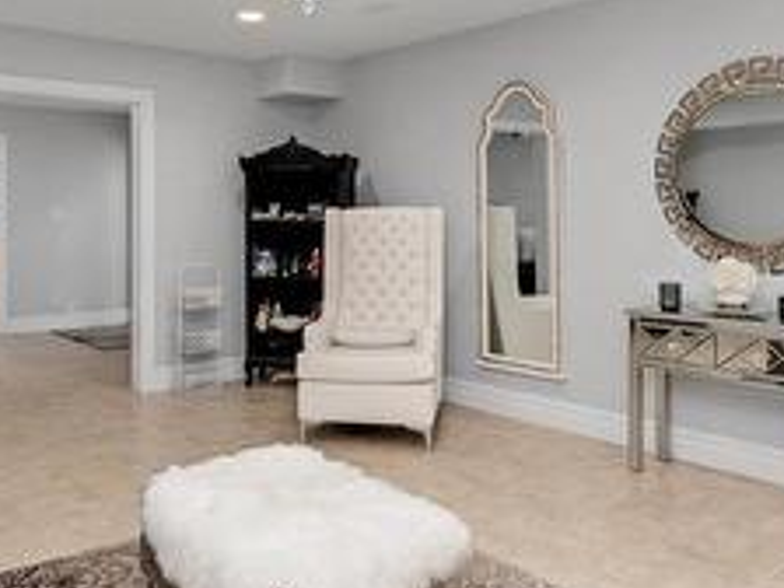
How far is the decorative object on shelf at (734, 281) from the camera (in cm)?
373.6
